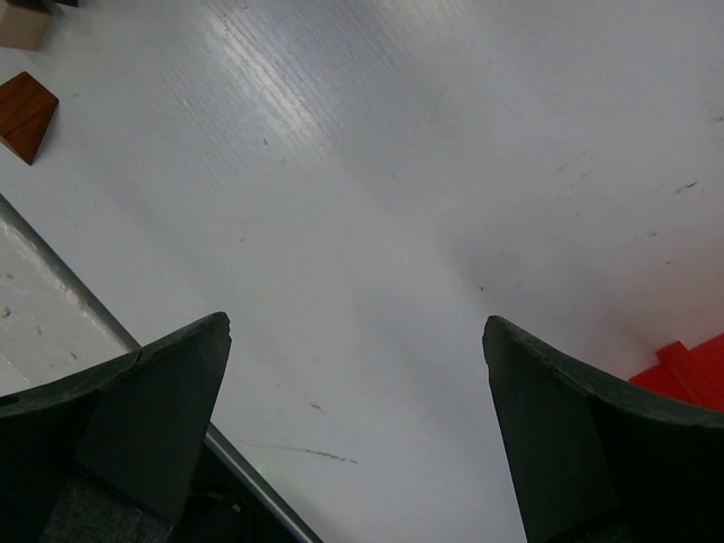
Query: Does the tan cube at (x=26, y=22) fall inside the left half of the frame?
Result: Yes
Query: Reading the photo row by row from the bottom, which of the reddish-brown block at (x=28, y=106) or the tan cube at (x=26, y=22) would you reach first?
Result: The reddish-brown block
Query: Someone who gets it right says the tan cube at (x=26, y=22) is on which side of the gripper in the camera view, left or right?
Result: Left
